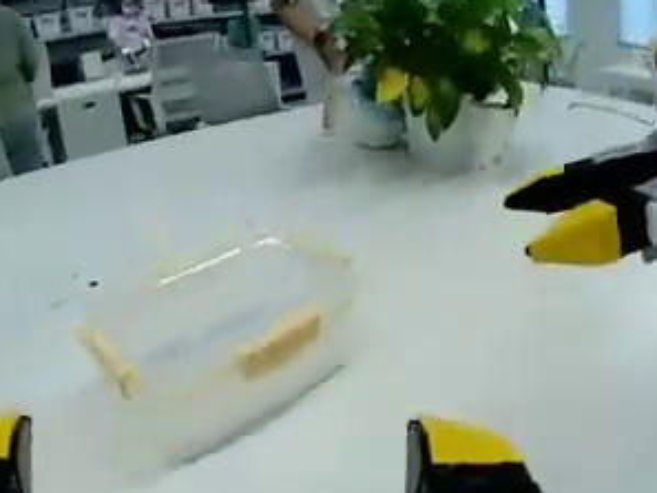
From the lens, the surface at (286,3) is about 146.6cm away.
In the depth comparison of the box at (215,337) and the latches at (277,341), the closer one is the latches.
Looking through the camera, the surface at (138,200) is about 68.5cm away.
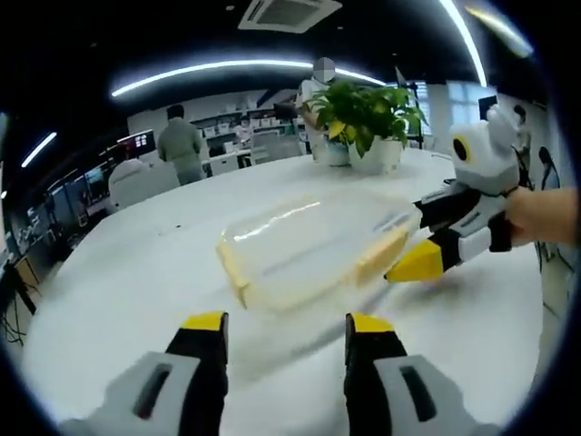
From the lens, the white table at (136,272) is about 23.4cm away.
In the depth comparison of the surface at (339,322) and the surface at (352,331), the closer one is the surface at (352,331).
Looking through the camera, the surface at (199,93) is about 399.8cm away.
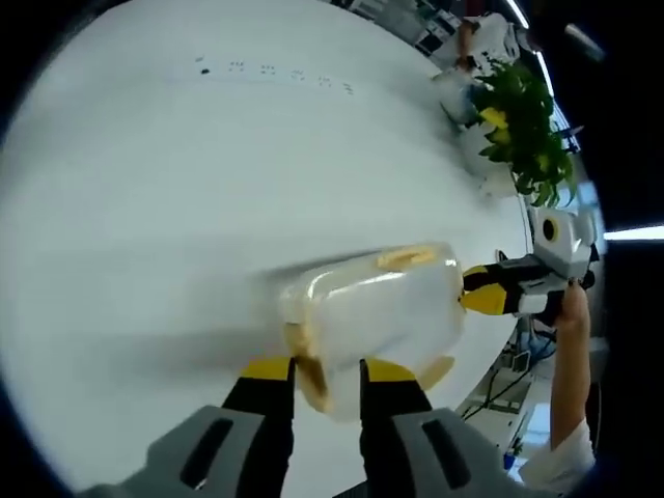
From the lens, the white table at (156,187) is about 13.6cm away.
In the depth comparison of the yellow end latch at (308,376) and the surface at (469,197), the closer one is the yellow end latch at (308,376).
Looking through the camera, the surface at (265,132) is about 19.2cm away.
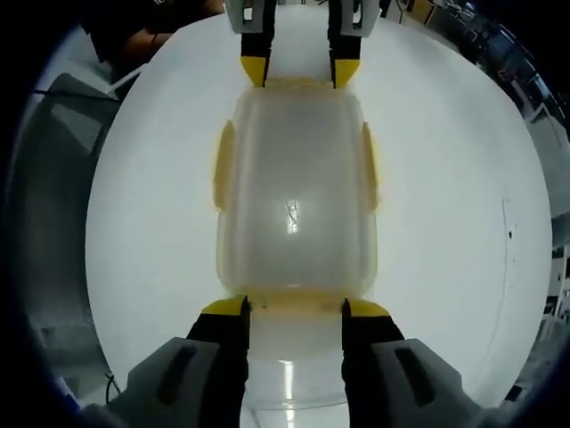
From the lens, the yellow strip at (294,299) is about 12.3cm away.
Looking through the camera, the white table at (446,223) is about 13.2cm away.
